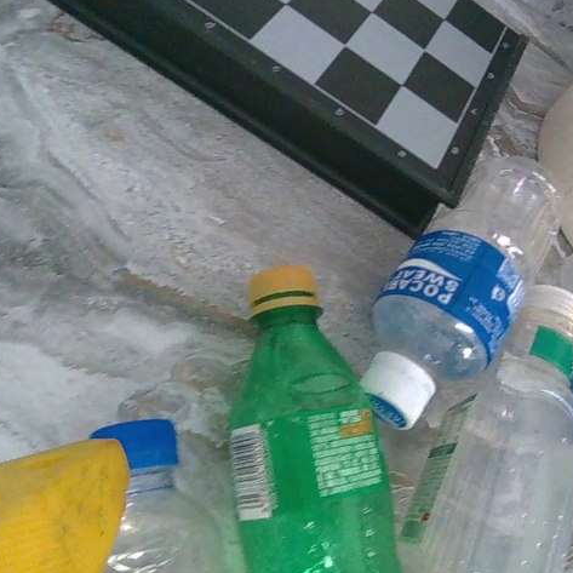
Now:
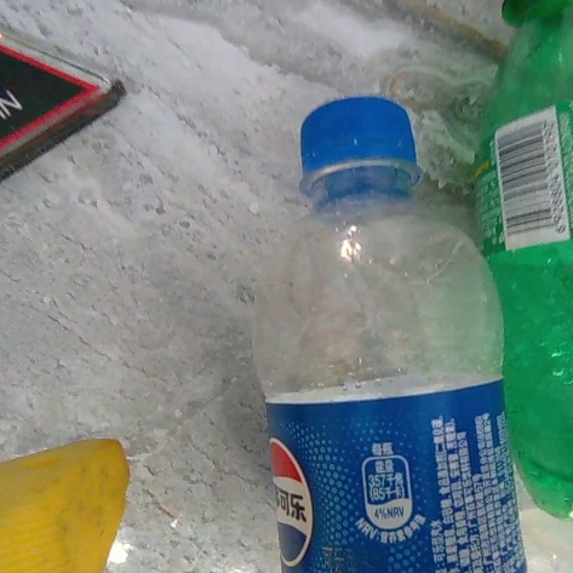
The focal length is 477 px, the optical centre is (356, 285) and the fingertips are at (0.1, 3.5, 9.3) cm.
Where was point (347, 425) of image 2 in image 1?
out of view
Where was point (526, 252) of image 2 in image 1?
[247, 523]
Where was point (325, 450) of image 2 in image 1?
out of view
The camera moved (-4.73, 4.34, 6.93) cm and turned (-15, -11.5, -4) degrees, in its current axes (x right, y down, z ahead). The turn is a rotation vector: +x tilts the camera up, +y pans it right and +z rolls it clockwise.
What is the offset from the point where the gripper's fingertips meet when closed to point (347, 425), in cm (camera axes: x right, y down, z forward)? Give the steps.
Match in image 1: out of view, so can't triangulate
Estimated depth ≈ 8.8 cm
Right of the camera = (x - centre x) × depth / focal length = (347 - 356) × 8.8 / 477 = -0.2 cm
Down from the camera = (y - centre y) × depth / focal length = (425 - 285) × 8.8 / 477 = 2.6 cm
From the fingertips = (right, down, depth) - fingertips = (-0.2, 2.6, 8.8) - (0.1, 3.5, 9.3) = (-0.3, -0.9, -0.5) cm
Between the fingers? maybe
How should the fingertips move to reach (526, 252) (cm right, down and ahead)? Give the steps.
Match in image 1: (247, 523)
Lens distortion: small
With the camera's turn undone = (247, 523) rotated by (15, 11.5, 4) degrees = (340, 374)
Shift in x = 340 - 526 = -186 px
Pixels from centre = 340 - 356 = -16 px
Depth = (focal length × move right - pixels from centre × move ahead) / shift = (477 × (-4.73) - (-16) × 6.93) / (-186) = (-2256.21 - (-110.88)) / (-186) = -2145.33 / (-186) = 11.5 cm
Right of the camera = (x - centre x) × depth / focal length = (526 - 356) × 11.5 / 477 = 4.1 cm
Down from the camera = (y - centre y) × depth / focal length = (252 - 285) × 11.5 / 477 = -0.8 cm
From the fingertips = (right, down, depth) - fingertips = (4.1, -0.8, 11.5) - (0.1, 3.5, 9.3) = (4.0, -4.3, 2.2) cm
Between the fingers? no
